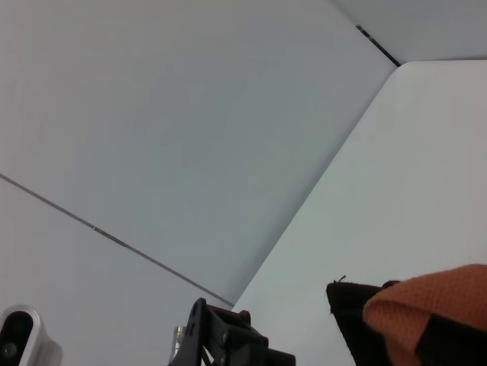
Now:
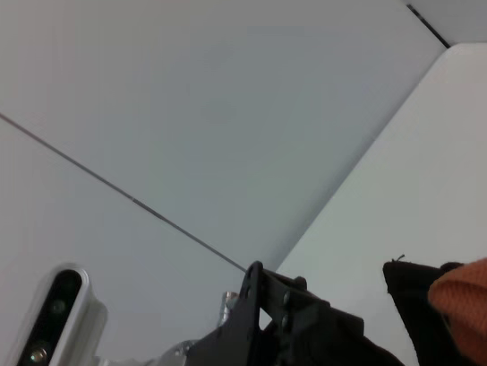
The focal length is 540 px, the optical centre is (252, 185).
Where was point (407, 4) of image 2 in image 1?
[357, 25]
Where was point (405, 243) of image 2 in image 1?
[362, 260]
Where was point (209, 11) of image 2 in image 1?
[163, 39]
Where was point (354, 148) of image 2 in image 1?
[313, 166]
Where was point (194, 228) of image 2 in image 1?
[158, 253]
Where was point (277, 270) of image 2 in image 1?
[243, 292]
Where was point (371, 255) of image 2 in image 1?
[331, 272]
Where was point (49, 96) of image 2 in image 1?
[4, 129]
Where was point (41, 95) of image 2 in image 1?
out of view
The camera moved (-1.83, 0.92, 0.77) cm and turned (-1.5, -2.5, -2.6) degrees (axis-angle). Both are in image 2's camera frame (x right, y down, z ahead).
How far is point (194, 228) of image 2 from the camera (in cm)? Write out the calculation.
In image 1: (158, 253)
Lens distortion: small
Without the rotation = (158, 253) rotated by (1.5, 2.5, 2.6) degrees = (180, 235)
Parallax in x = 180 − 194 = -14 px
Pixels from centre = 180 − 252 = -72 px
Depth = (focal length × move right − pixels from centre × move ahead) ÷ parallax = (540 × (-1.83) − (-72) × 0.77) ÷ (-14) = (-988.2 − (-55.44)) ÷ (-14) = -932.76 ÷ (-14) = 66.6 cm
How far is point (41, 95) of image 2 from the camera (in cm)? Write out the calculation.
In image 1: out of view, so can't triangulate
Depth by eye ≈ 58.2 cm
